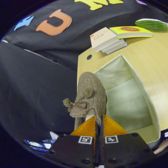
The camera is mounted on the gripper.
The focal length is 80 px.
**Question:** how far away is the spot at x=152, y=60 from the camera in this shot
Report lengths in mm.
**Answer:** 234mm

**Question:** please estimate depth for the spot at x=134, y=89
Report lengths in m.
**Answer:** 0.261m

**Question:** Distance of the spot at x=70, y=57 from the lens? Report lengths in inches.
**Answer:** 32.4in

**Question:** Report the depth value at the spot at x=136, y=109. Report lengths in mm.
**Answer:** 227mm

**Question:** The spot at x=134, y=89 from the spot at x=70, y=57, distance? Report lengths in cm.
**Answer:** 77.4cm

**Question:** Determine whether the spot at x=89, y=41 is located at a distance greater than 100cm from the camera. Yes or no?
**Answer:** No

